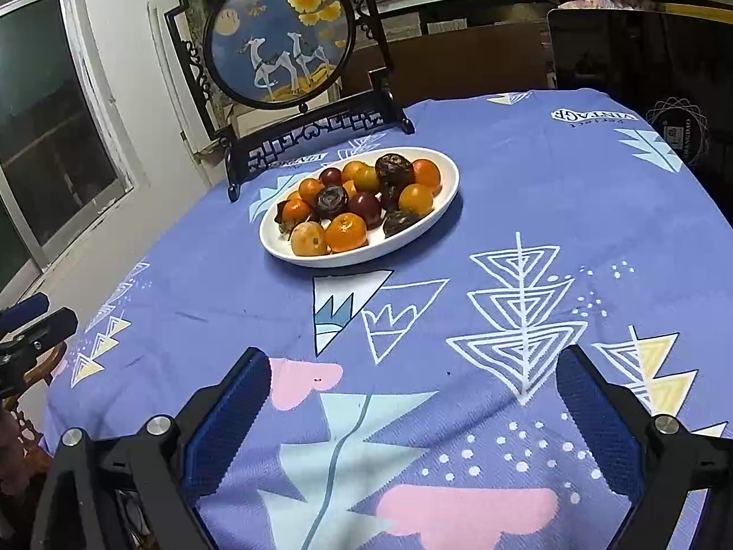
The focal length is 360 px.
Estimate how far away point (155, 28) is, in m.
1.058
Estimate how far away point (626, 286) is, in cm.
25.9
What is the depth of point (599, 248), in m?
0.304
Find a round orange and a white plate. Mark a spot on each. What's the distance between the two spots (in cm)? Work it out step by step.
Round orange: at (346, 232), depth ≈ 36.6 cm
White plate: at (323, 261), depth ≈ 34.1 cm
Offset in the image plane ≈ 3.4 cm
Depth offset = 36.6 − 34.1 = 2.5 cm
Distance = √(offset in the image plane² + depth offset²) = √(3.4² + 2.5²) = 4.2 cm
